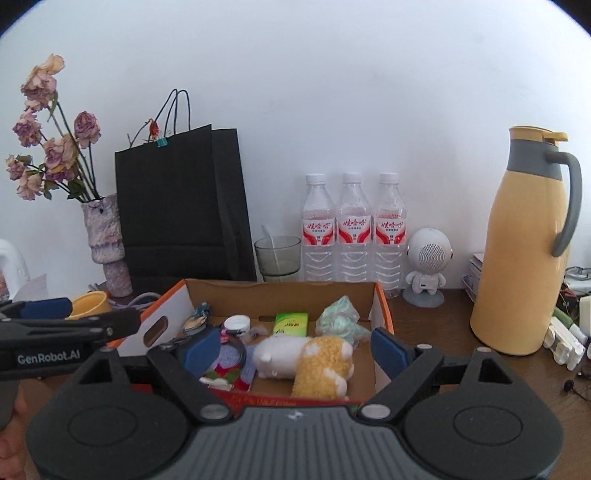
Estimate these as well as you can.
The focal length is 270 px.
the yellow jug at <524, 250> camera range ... 0.259 m.
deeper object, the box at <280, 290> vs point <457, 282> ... Point <457, 282>.
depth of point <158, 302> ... 0.381 m.
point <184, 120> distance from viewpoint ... 0.479 m.
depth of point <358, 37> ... 0.365 m.
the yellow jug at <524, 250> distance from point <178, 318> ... 0.526 m.
